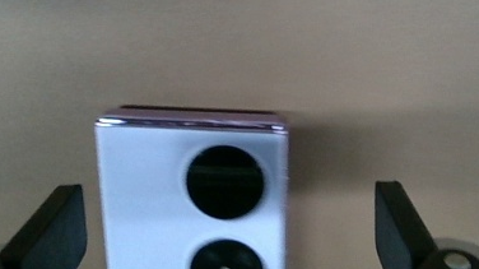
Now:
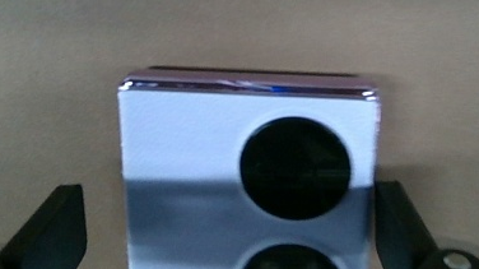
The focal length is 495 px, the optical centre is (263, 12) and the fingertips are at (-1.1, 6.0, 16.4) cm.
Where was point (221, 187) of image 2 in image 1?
[172, 198]
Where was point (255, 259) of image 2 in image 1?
[199, 250]
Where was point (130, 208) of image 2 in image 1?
[107, 213]
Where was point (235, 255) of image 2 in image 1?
[184, 248]
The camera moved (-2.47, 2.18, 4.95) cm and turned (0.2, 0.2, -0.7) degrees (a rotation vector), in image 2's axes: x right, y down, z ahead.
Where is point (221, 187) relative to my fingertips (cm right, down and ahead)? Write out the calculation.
Match in image 1: (172, 198)
Lens distortion: small
Without the rotation = (172, 198) rotated by (-0.2, -0.2, 0.7) degrees = (168, 199)
Parallax in x = 168 - 221 = -53 px
Pixels from centre = 168 - 263 = -95 px
Depth = (focal length * move right - pixels from centre * move ahead) / parallax = (495 * (-2.47) - (-95) * 4.95) / (-53) = (-1222.65 - (-470.25)) / (-53) = -752.4 / (-53) = 14.2 cm
Right of the camera = (x - centre x) * depth / focal length = (221 - 263) * 14.2 / 495 = -1.2 cm
Down from the camera = (y - centre y) * depth / focal length = (187 - 12) * 14.2 / 495 = 5.0 cm
From the fingertips = (right, down, depth) - fingertips = (-1.2, 5.0, 14.2) - (-1.1, 6.0, 16.4) = (-0.1, -1.0, -2.2) cm
Is that point where the fingertips would close? maybe
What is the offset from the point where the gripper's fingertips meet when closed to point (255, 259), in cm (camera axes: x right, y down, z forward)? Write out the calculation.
Match in image 1: (199, 250)
Lens distortion: small
Without the rotation = (199, 250) rotated by (-0.2, -0.2, 0.7) degrees = (194, 251)
Parallax in x = 194 - 255 = -61 px
Pixels from centre = 194 - 263 = -69 px
Depth = (focal length * move right - pixels from centre * move ahead) / parallax = (495 * (-2.47) - (-69) * 4.95) / (-61) = (-1222.65 - (-341.55)) / (-61) = -881.1 / (-61) = 14.4 cm
Right of the camera = (x - centre x) * depth / focal length = (255 - 263) * 14.4 / 495 = -0.2 cm
Down from the camera = (y - centre y) * depth / focal length = (259 - 12) * 14.4 / 495 = 7.2 cm
From the fingertips = (right, down, depth) - fingertips = (-0.2, 7.2, 14.4) - (-1.1, 6.0, 16.4) = (0.9, 1.2, -2.0) cm
Is that point where the fingertips would close? maybe
